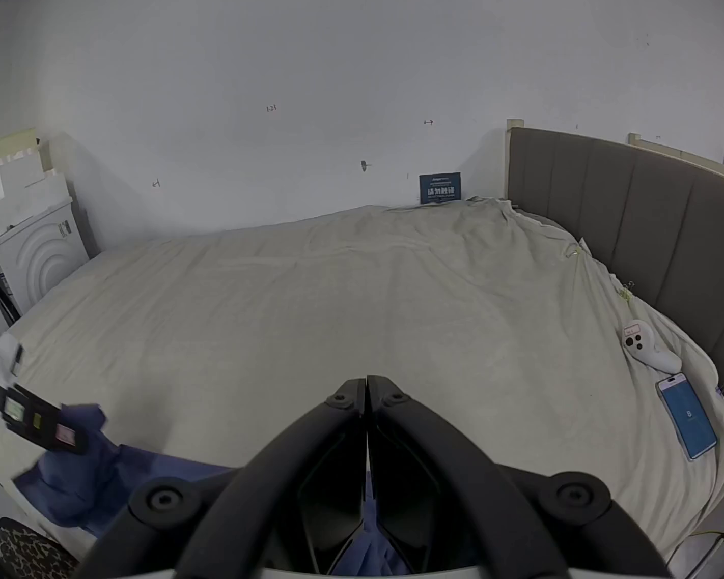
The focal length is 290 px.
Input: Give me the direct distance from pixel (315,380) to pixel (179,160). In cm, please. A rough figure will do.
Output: 117 centimetres.
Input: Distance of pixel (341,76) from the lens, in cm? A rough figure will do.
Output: 88 centimetres.
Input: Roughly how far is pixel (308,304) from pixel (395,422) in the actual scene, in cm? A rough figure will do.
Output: 54 centimetres.
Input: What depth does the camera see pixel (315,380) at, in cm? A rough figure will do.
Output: 44 centimetres.
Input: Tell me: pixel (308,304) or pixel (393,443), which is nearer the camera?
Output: Pixel (393,443).
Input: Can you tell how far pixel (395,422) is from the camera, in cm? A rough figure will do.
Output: 8 centimetres.
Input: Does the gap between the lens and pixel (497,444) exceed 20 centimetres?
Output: Yes.
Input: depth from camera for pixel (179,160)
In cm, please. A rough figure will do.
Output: 102 centimetres.
